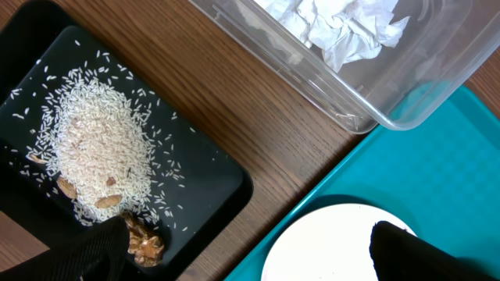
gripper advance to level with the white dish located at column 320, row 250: 13.7 centimeters.
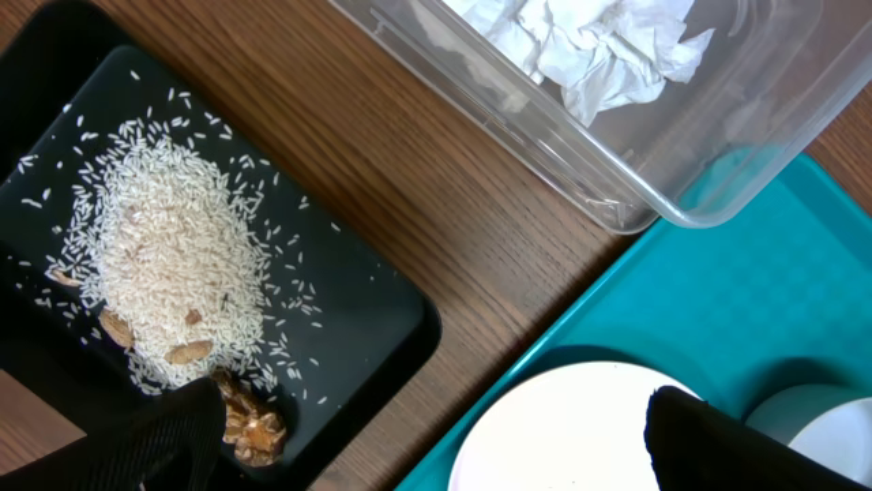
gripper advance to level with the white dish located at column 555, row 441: 13.6 centimeters.
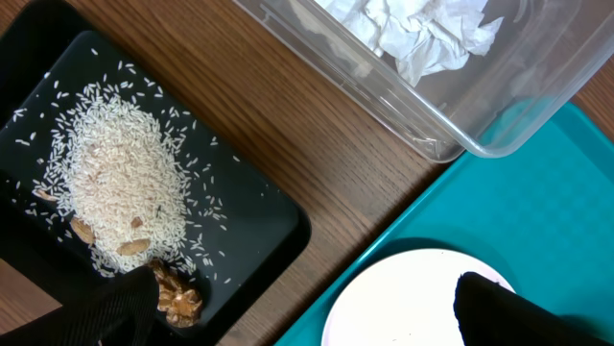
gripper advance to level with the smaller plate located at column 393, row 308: 13.4 centimeters.
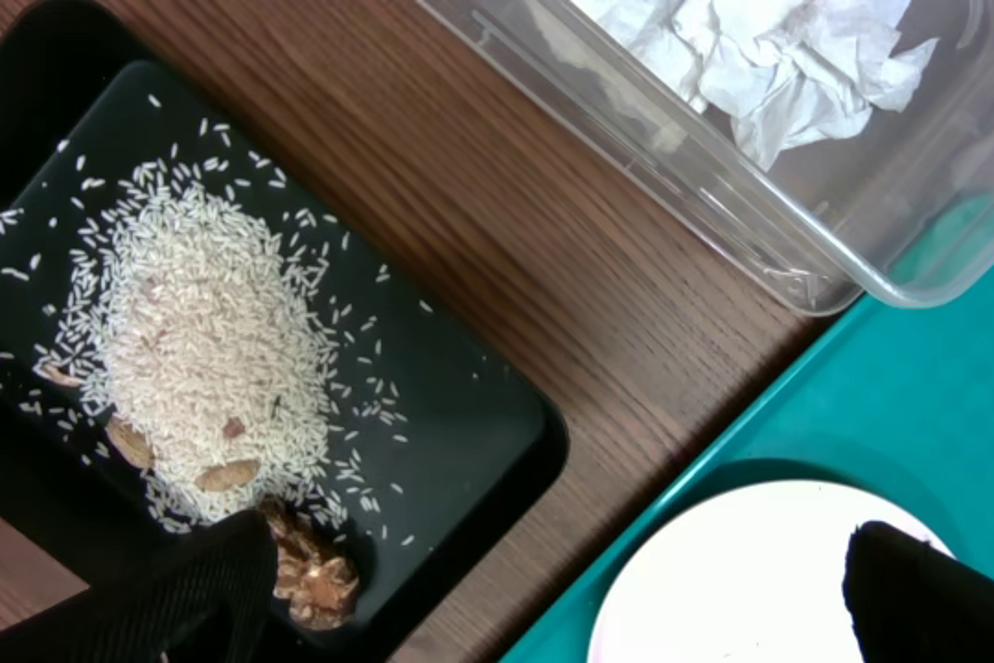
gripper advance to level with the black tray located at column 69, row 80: 20.1 centimeters.
